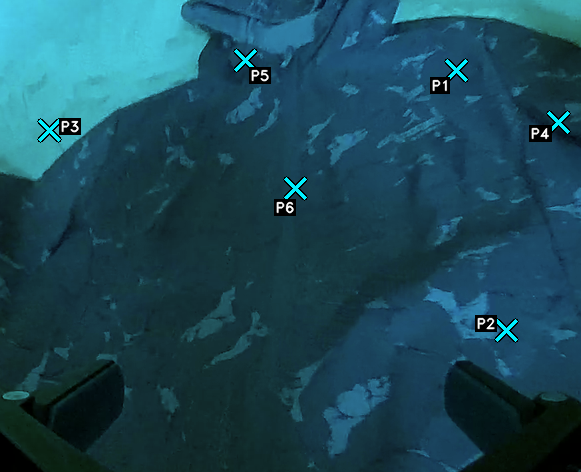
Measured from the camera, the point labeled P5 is 0.443 meters away.
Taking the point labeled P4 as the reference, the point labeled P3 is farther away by 0.234 meters.
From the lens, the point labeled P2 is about 0.210 meters away.
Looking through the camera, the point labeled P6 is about 0.330 meters away.
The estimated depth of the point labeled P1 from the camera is 0.343 meters.
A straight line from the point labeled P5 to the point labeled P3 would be 0.241 meters long.
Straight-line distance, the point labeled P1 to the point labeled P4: 0.101 meters.
